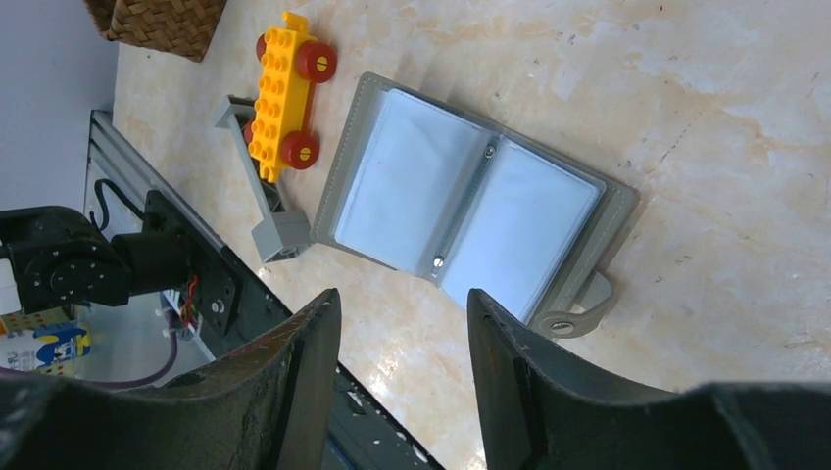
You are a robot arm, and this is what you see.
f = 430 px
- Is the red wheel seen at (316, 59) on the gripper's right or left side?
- Left.
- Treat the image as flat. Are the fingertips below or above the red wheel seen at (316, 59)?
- Below.
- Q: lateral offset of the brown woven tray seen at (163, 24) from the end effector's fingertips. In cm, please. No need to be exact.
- Left by 21 cm.
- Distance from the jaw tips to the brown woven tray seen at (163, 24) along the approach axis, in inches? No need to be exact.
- 11 in.
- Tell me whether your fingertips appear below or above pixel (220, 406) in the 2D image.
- Above.
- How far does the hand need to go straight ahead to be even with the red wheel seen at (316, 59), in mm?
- 201 mm.
